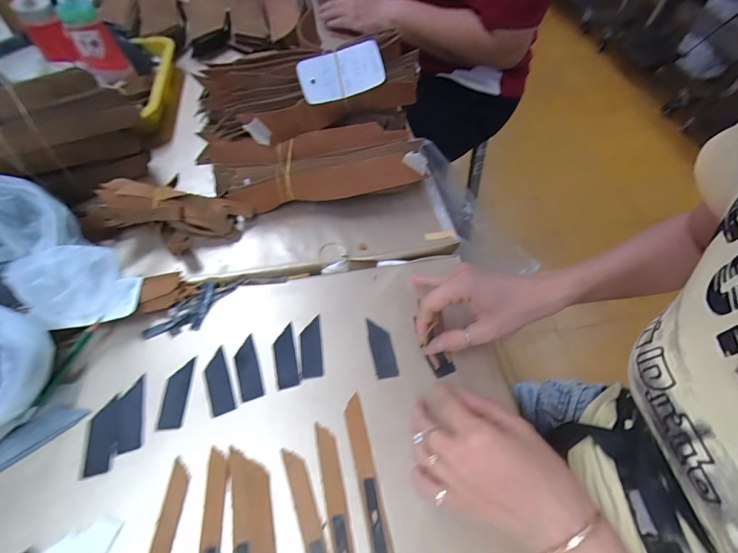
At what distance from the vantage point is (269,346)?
0.360 meters

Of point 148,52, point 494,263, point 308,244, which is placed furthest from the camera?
point 494,263

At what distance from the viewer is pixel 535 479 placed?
23.5 cm

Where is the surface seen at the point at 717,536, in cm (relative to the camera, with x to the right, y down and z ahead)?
(18.5, 13.8, 18.8)

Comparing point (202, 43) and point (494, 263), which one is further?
point (494, 263)

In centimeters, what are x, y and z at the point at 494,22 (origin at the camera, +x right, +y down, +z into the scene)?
(20.5, -41.5, 58.0)

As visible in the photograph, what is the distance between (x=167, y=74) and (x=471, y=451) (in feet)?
2.420

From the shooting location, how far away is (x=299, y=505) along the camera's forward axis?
0.945 feet

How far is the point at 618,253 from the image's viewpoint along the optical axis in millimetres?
359

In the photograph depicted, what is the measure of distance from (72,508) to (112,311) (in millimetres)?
166

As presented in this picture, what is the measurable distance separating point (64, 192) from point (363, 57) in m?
0.390

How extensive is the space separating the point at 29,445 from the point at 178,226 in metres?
0.239

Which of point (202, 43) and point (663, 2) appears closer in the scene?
point (202, 43)

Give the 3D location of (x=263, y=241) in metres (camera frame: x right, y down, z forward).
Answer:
(-0.129, -0.042, 0.433)

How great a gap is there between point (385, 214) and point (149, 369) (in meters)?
0.312

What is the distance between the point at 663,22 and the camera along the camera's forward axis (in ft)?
6.144

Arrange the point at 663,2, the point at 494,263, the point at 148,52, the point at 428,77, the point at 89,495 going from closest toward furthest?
1. the point at 89,495
2. the point at 148,52
3. the point at 428,77
4. the point at 494,263
5. the point at 663,2

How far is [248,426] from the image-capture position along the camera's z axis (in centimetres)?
31.8

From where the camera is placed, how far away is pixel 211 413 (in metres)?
0.325

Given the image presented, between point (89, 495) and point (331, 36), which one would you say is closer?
point (89, 495)

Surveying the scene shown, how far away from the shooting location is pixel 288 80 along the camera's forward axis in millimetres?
446

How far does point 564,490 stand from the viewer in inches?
9.13

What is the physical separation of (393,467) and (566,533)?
131 millimetres
